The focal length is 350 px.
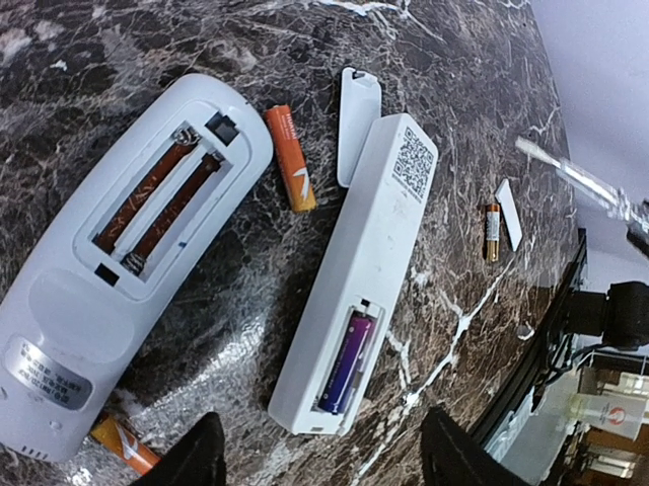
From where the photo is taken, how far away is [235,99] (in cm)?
10.5

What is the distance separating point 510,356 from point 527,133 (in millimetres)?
233

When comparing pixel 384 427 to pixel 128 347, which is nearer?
pixel 128 347

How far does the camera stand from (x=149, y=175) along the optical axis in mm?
98

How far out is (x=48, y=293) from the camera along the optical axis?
0.074 metres

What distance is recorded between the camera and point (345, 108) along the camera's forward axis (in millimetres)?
153

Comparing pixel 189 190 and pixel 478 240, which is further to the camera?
pixel 478 240

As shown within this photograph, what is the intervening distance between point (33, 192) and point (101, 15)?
0.068 m

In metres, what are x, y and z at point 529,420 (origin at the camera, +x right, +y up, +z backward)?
(0.290, -0.239, -0.368)

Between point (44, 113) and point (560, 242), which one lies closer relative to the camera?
point (44, 113)

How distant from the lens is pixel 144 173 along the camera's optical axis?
95 millimetres

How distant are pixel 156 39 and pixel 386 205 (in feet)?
0.374

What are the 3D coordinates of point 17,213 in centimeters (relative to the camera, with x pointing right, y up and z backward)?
(-9.4, 1.0, -8.1)

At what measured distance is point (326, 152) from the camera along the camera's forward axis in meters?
0.152

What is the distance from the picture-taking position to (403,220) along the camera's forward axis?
0.151 meters

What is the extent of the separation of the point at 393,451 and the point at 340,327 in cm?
12.5

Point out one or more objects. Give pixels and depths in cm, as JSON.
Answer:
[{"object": "slim remote", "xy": [355, 272], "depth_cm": 13.5}, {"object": "rounded remote", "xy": [133, 264], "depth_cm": 9.2}]

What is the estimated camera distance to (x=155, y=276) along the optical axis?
0.093m
